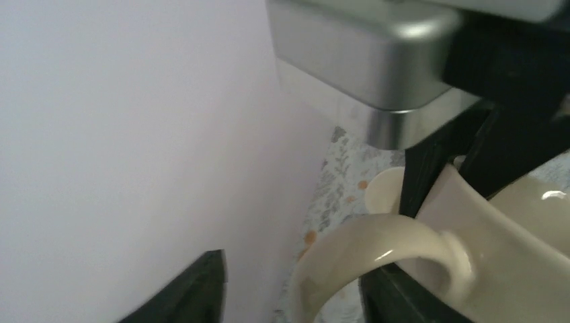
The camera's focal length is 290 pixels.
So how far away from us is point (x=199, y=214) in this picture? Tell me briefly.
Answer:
From where the picture was taken, point (x=199, y=214) is about 42.3 cm away.
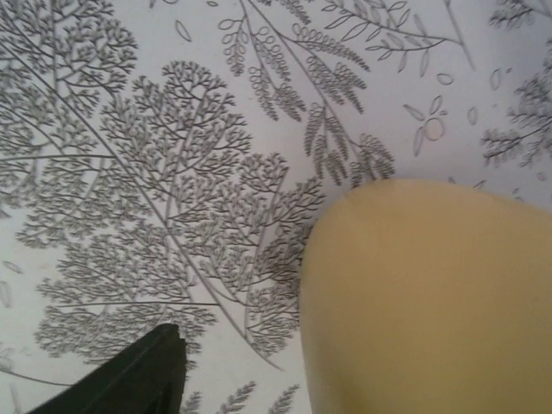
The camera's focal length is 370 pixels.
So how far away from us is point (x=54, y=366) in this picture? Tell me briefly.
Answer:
From where the picture was taken, point (x=54, y=366) is about 13.1 cm away.
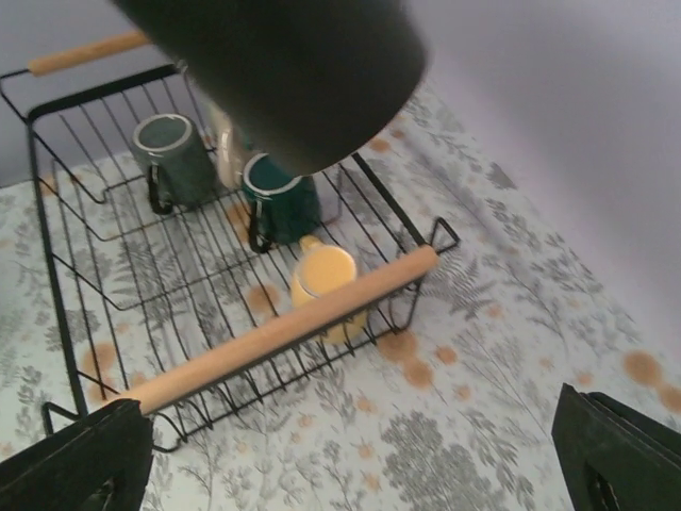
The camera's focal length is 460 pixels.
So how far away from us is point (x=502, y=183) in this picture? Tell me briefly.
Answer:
From where the picture was taken, point (x=502, y=183) is about 65.0 cm away.
